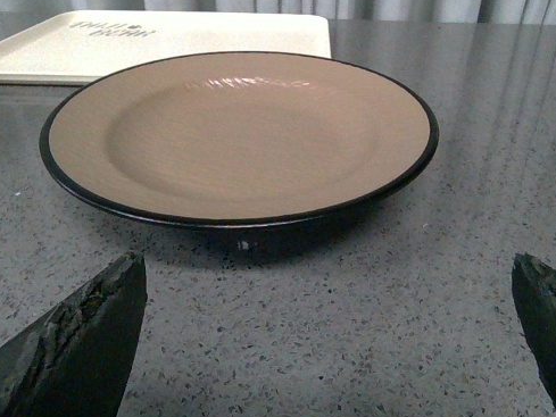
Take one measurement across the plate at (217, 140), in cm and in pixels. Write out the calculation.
Real size ≈ 21.0 cm
Edges: (40, 140), (437, 140)
Apparent size = 437 - 40 = 397 px
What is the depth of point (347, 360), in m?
0.180
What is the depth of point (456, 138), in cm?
35.4
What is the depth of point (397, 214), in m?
0.266
